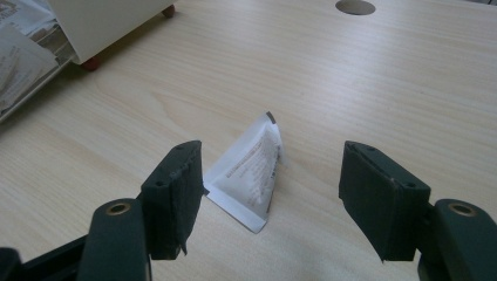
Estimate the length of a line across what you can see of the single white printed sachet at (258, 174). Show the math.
Physical size ~ 5.4 cm
Edges: (224, 210), (282, 150)
Size in the image = sqrt((282 - 224)**2 + (210 - 150)**2) = 83 px
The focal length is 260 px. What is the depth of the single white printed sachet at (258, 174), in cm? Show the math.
Depth = focal length * physical size / size in the image = 260 * 5.4 / 83 = 16.9 cm
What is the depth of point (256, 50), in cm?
26.1
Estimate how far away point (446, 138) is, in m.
0.184
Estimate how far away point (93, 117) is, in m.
0.203
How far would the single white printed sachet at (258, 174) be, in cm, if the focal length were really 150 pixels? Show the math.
Depth = focal length * physical size / size in the image = 150 * 5.4 / 83 = 9.8 cm
